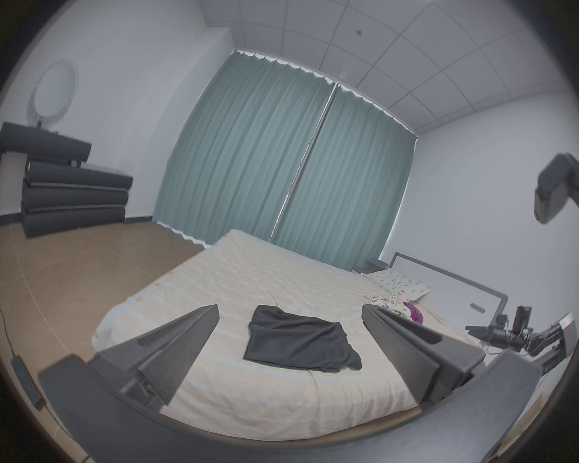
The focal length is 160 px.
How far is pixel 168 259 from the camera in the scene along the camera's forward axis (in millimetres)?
1223

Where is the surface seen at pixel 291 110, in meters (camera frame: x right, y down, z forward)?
(0.049, -1.622, 1.777)

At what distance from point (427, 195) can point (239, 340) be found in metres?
2.471

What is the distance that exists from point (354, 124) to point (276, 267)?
7.336 feet

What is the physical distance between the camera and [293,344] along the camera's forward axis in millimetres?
370

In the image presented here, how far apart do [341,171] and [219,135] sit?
168.6 centimetres

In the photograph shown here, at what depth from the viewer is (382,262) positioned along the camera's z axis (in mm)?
2032

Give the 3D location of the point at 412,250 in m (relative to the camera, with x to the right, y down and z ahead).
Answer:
(1.560, 0.237, 1.640)

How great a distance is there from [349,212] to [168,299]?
2.126m

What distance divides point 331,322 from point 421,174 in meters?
2.472

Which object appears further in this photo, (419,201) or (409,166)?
(409,166)

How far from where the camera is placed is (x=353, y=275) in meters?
1.619

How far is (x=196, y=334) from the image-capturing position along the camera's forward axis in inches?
2.54

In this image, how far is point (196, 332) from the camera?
64 mm

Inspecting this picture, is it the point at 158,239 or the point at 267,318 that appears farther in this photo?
the point at 158,239

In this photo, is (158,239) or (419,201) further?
(419,201)

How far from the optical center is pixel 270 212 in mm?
1957

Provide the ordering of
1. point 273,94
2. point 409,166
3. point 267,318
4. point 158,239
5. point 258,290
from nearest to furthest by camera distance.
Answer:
point 267,318 → point 258,290 → point 158,239 → point 273,94 → point 409,166

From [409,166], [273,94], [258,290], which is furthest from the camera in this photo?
[409,166]

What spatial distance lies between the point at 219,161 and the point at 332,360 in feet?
7.120

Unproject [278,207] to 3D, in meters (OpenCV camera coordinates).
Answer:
(-0.121, -0.306, 1.957)

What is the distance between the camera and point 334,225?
2.064 m

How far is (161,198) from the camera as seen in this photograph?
178.1 centimetres
